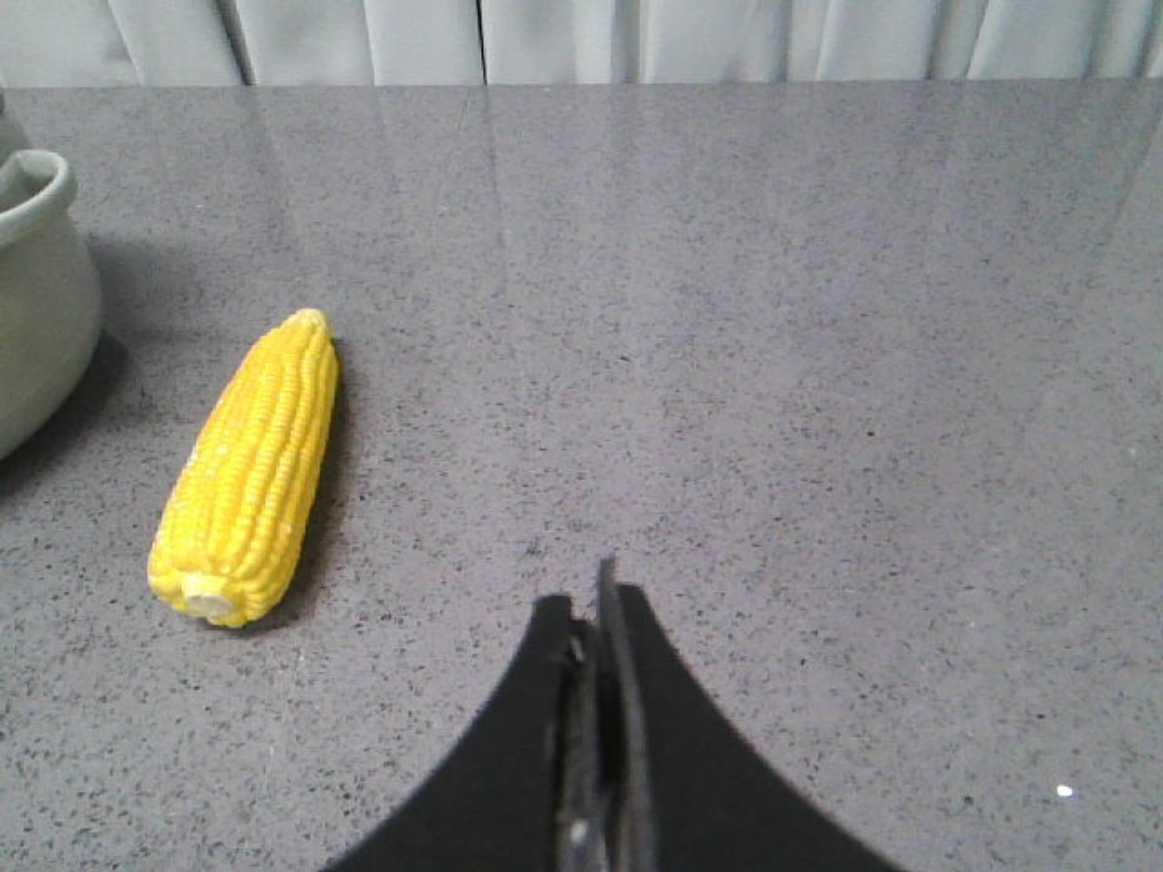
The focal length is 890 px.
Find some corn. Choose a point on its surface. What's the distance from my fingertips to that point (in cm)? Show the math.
Where the fingertips would meet: at (599, 660), depth ≈ 11.7 cm
Corn: at (228, 540), depth ≈ 32.1 cm
Ahead = object depth - fingertip depth = 32.1 - 11.7 = 20.4 cm
Right of the fingertips ≈ -12.7 cm
Down from the fingertips ≈ 1.3 cm
Distance = sqrt(ahead^2 + right^2 + down^2) = sqrt(20.4^2 + (-12.7)^2 + 1.3^2) = 24.1 cm
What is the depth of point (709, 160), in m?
0.62
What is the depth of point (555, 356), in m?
0.46
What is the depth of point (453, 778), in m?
0.07
